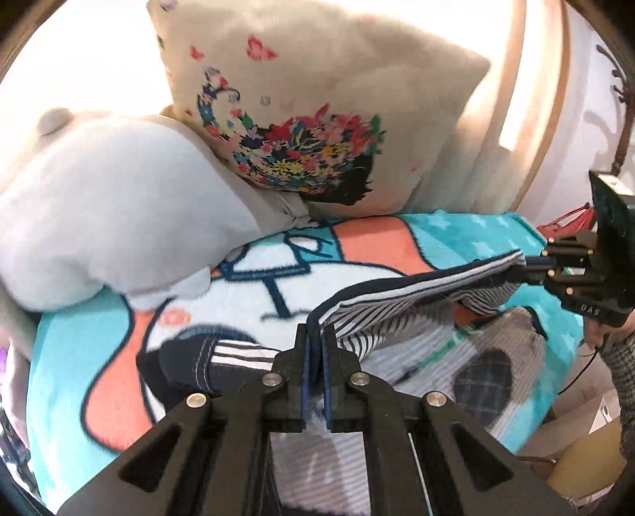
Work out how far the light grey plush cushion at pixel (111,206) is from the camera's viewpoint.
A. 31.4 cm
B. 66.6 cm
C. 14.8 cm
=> C
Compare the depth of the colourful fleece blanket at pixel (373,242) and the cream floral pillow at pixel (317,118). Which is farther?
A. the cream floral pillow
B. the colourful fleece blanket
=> B
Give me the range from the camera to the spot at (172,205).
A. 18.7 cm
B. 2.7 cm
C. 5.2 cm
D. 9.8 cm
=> A
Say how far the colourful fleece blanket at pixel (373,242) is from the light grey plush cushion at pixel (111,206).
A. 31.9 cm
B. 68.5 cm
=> A
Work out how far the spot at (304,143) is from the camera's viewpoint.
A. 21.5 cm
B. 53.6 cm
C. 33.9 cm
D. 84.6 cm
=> A
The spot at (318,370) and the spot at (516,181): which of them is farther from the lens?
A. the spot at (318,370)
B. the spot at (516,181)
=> B
